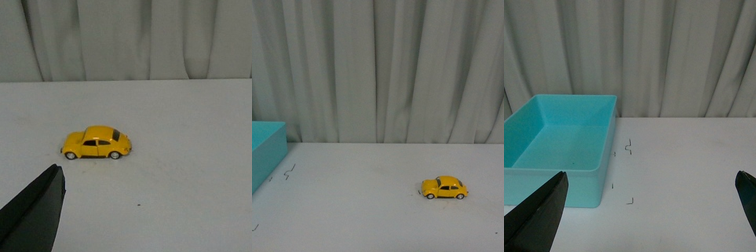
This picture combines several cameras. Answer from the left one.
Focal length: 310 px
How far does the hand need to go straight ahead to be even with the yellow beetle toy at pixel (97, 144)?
28.1 cm

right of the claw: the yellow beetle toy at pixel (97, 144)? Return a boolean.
false

